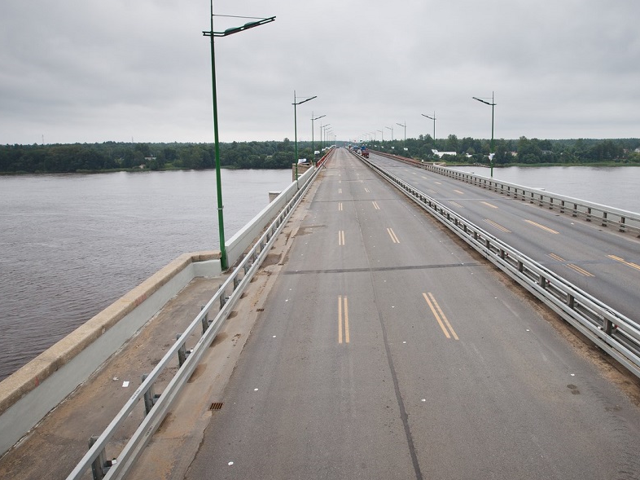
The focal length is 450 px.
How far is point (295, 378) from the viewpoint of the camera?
8.56 m

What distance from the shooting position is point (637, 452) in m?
6.08

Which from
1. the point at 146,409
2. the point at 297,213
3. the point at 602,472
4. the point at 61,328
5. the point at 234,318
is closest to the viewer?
the point at 602,472

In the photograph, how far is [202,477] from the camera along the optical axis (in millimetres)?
6187

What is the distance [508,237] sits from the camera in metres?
20.0

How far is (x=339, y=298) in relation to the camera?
12.9 metres

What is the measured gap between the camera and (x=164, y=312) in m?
12.6

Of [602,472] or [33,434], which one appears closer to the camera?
[602,472]

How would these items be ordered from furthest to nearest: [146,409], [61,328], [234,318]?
1. [61,328]
2. [234,318]
3. [146,409]

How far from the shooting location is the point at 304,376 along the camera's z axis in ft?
28.4

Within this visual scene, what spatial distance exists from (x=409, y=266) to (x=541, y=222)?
1182cm

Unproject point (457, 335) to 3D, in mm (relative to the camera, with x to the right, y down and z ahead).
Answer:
(3102, 2147, 10050)

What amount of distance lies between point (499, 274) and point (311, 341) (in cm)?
765

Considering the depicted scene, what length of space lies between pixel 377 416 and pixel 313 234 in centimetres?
1560

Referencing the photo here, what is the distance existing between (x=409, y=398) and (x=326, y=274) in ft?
26.3

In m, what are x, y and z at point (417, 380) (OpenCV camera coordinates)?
(1.78, 2.55, 8.18)

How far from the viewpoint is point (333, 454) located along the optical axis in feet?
21.0

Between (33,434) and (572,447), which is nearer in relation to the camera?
(572,447)

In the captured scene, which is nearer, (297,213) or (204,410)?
(204,410)

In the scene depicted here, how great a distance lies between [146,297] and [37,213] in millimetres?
65293

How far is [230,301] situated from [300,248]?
25.8 ft

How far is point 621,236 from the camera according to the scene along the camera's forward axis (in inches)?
767

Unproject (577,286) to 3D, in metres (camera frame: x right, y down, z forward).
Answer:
(7.67, 1.39, 12.94)
